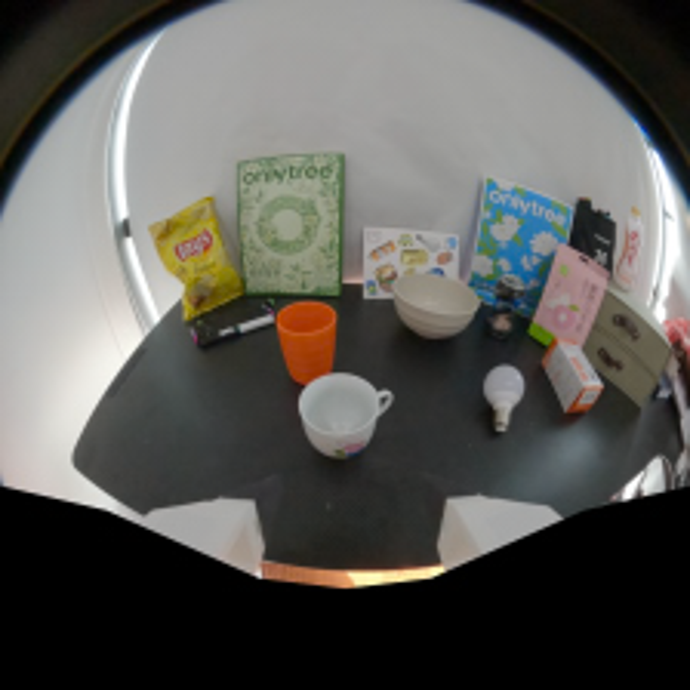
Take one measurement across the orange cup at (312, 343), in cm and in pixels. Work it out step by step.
Actual span ≈ 6.2 cm
Opposite edges: (281, 343), (334, 343)
Apparent span = 334 − 281 = 53 px
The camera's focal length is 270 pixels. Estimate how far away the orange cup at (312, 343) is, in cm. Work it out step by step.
Distance from the camera = focal length × actual span / apparent span = 270 × 6.2 / 53 = 31.6 cm
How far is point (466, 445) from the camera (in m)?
0.28
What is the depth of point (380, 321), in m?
0.48
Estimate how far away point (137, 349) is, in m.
0.40
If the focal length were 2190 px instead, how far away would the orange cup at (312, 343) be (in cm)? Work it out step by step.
Distance from the camera = focal length × actual span / apparent span = 2190 × 6.2 / 53 = 256.2 cm
